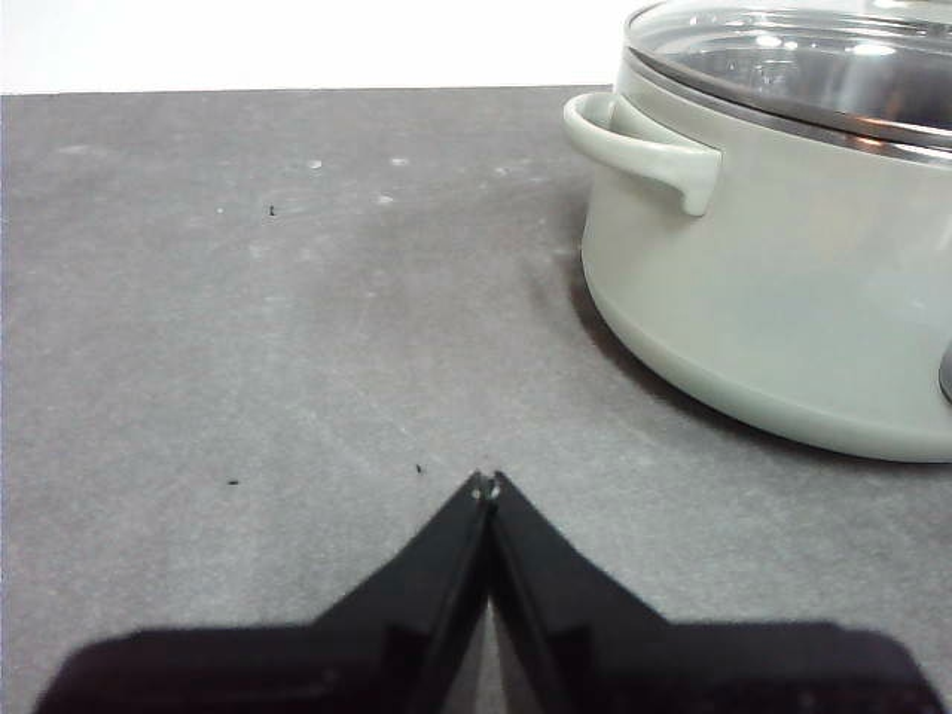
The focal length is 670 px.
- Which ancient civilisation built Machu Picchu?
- The Inca
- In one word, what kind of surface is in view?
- Tabletop
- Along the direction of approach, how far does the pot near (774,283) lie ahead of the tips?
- 11.8 cm
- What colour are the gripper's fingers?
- Black
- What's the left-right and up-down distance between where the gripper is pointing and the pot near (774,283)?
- right 10.1 cm / up 1.3 cm
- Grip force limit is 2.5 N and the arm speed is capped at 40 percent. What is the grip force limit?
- 2.5 N
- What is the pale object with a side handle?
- It is a cooking pot with a glass lid.
